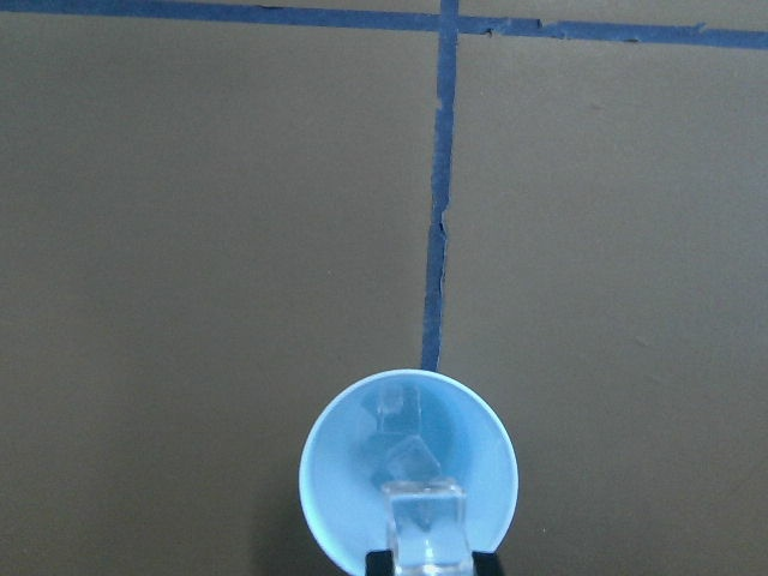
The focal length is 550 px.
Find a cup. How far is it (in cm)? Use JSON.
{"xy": [359, 492], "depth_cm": 25.2}
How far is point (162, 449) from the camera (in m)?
0.28
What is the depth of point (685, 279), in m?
0.28
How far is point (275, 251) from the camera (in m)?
0.29
